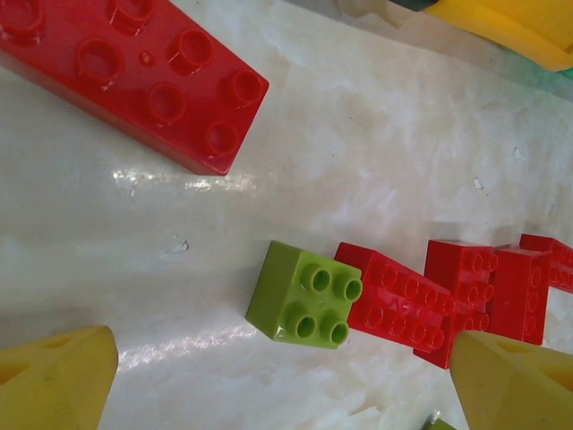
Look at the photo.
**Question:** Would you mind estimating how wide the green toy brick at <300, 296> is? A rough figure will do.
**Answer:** Approximately 3 cm.

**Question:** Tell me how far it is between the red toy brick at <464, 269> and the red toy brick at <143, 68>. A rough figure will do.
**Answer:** Approximately 17 cm.

